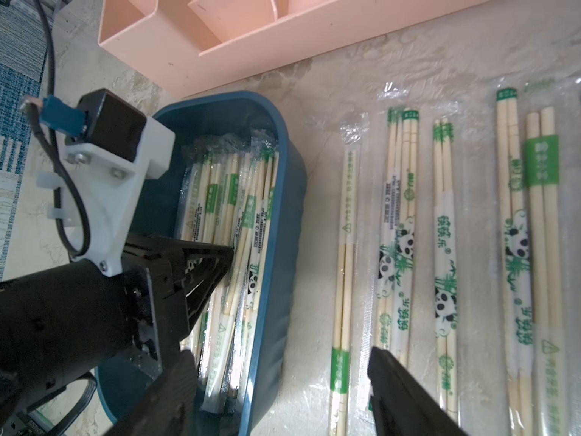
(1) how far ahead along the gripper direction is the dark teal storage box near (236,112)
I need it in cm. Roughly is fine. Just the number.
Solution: 15
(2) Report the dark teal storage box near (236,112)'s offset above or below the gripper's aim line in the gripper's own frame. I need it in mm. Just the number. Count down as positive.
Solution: -72
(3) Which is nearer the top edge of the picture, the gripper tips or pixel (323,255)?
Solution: pixel (323,255)
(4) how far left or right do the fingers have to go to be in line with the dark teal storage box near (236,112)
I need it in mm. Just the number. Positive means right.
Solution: -39
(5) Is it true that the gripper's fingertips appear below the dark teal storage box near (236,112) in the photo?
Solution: yes
